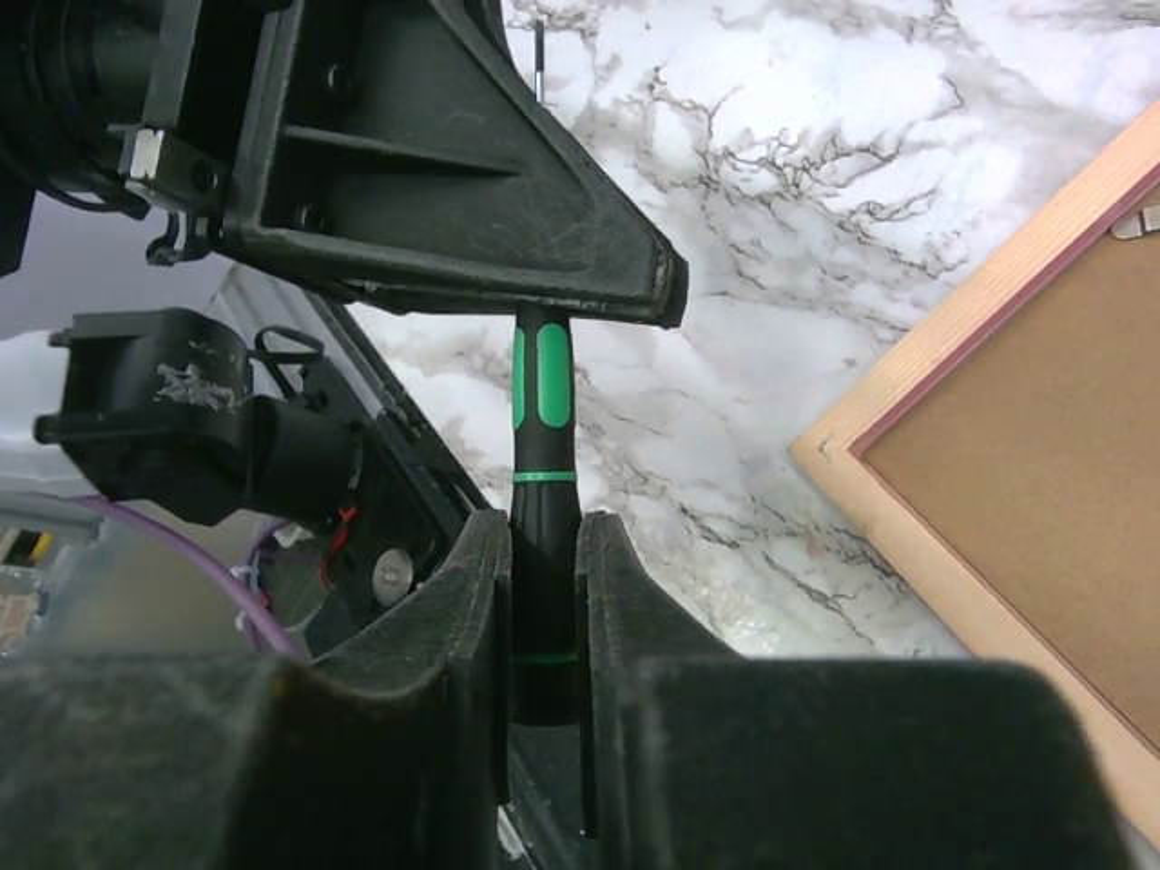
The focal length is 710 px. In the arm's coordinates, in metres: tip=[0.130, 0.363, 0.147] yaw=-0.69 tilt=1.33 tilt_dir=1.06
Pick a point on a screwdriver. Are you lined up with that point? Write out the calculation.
Screwdriver: pixel (546, 499)
Spot straight below the gripper: (791, 612)
Offset right in the picture ≈ 0.005 m (as if seen from straight overhead; perspective puts the point's pixel left of the landing spot)
Offset up in the picture ≈ 0.003 m
Picture right, in the arm's axes = (cos(yaw), sin(yaw)) = (cos(-0.69), sin(-0.69)) = (0.771, -0.637)
Picture up, in the arm's axes = (-sin(yaw), cos(yaw)) = (0.637, 0.771)
Move = offset right × picture right + offset up × picture up = 0.005 × (0.771, -0.637) + 0.003 × (0.637, 0.771) = (0.006, -0.001) m
Target = tip + move = (0.130, 0.363) + (0.006, -0.001) = (0.136, 0.362) m
Distance to move = √(0.006² + (-0.001)²) = 0.006 m
Lined up (within 0.02 m)? 0.006 < 0.02, so yes
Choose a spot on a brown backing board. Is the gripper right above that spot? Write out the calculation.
Brown backing board: pixel (992, 454)
Spot straight below the gripper: (791, 612)
Offset right in the picture ≈ 0.073 m
Offset up in the picture ≈ 0.038 m
Picture right, in the arm's axes = (cos(yaw), sin(yaw)) = (cos(-0.69), sin(-0.69)) = (0.771, -0.637)
Picture up, in the arm's axes = (-sin(yaw), cos(yaw)) = (0.637, 0.771)
Move = offset right × picture right + offset up × picture up = 0.073 × (0.771, -0.637) + 0.038 × (0.637, 0.771) = (0.080, -0.017) m
Target = tip + move = (0.130, 0.363) + (0.080, -0.017) = (0.210, 0.346) m
Distance to move = √(0.080² + (-0.017)²) = 0.082 m
Lined up (within 0.02 m)? 0.082 ≥ 0.02, so no
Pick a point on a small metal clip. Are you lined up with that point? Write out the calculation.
Small metal clip: pixel (1133, 222)
Spot straight below the gripper: (791, 612)
Offset right in the picture ≈ 0.124 m
Offset up in the picture ≈ 0.098 m
Picture right, in the arm's axes = (cos(yaw), sin(yaw)) = (cos(-0.69), sin(-0.69)) = (0.771, -0.637)
Picture up, in the arm's axes = (-sin(yaw), cos(yaw)) = (0.637, 0.771)
Move = offset right × picture right + offset up × picture up = 0.124 × (0.771, -0.637) + 0.098 × (0.637, 0.771) = (0.158, -0.003) m
Target = tip + move = (0.130, 0.363) + (0.158, -0.003) = (0.288, 0.360) m
Distance to move = √(0.158² + (-0.003)²) = 0.158 m
Lined up (within 0.02 m)? 0.158 ≥ 0.02, so no
